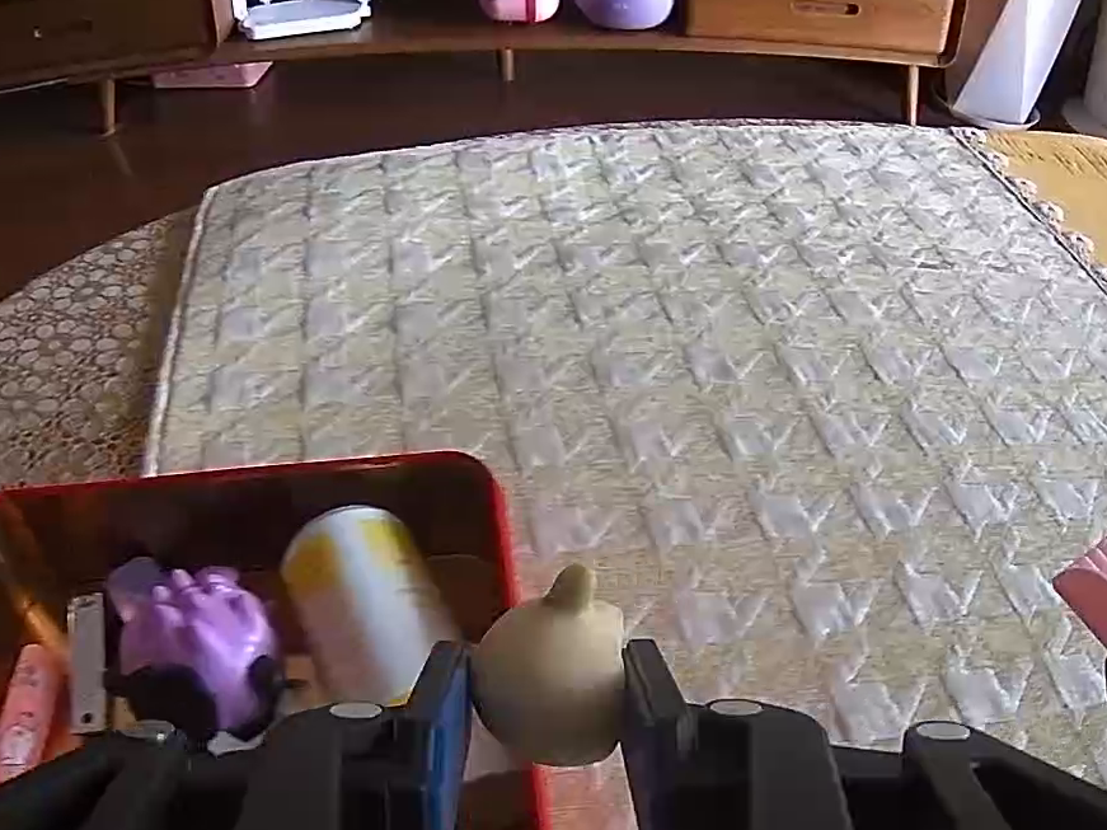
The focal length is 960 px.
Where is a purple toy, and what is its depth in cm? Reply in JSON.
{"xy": [198, 628], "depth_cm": 26.1}
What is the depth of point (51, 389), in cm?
42.5
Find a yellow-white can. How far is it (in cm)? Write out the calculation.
Position in the image: (357, 596)
Opposite edges: (305, 635), (433, 573)
Apparent size = √((433 − 305)² + (635 − 573)²) = 142 px
Physical size ≈ 4.3 cm
Distance from the camera = focal length × physical size / apparent size = 960 × 4.3 / 142 = 29.1 cm
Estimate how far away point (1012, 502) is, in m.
0.367
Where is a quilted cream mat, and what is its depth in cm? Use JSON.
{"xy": [681, 355], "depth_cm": 43.3}
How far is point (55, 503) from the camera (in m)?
0.294
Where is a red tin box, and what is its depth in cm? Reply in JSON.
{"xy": [249, 482], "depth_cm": 29.8}
